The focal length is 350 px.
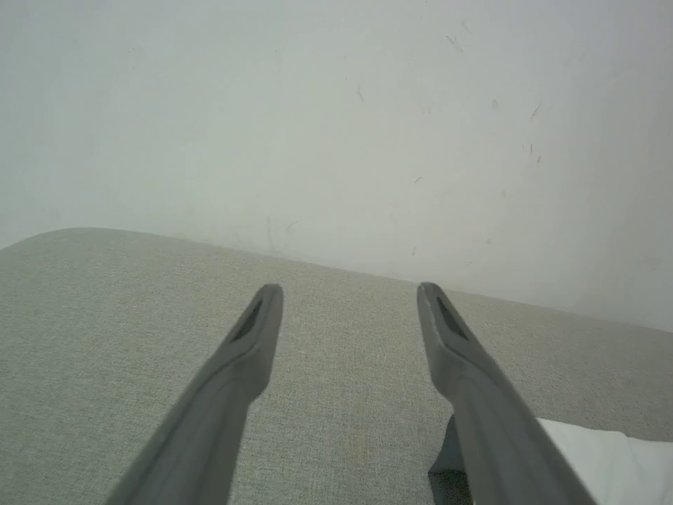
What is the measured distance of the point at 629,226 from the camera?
0.556 meters

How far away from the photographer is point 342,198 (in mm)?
591

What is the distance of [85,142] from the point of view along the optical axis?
23.49 inches

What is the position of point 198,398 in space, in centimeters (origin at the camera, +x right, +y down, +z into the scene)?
(-2.6, 2.7, 6.7)

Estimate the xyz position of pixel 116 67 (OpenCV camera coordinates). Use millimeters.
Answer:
(-338, -284, 534)

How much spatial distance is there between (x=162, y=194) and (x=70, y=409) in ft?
1.504

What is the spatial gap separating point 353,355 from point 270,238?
1.222 ft

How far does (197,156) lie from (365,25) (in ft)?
1.101

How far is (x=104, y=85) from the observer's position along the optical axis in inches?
21.58

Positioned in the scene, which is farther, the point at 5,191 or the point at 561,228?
the point at 5,191

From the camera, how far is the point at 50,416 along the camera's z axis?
0.234 meters

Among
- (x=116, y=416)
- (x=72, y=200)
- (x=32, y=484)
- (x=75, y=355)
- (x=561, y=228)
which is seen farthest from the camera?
(x=72, y=200)

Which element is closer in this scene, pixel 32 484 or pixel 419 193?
pixel 32 484

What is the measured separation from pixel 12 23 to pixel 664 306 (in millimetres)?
1240

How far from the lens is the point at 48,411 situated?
237mm

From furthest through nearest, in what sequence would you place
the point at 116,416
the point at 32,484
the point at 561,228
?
the point at 561,228
the point at 116,416
the point at 32,484

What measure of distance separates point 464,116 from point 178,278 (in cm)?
45.2

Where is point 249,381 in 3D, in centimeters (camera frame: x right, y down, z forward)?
(-1.9, 2.8, 7.9)

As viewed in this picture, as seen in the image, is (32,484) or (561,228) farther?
(561,228)

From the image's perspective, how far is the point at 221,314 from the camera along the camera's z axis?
34.7 cm

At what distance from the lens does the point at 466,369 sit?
7.1cm

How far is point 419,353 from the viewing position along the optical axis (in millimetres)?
333

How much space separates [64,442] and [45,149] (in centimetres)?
59.4
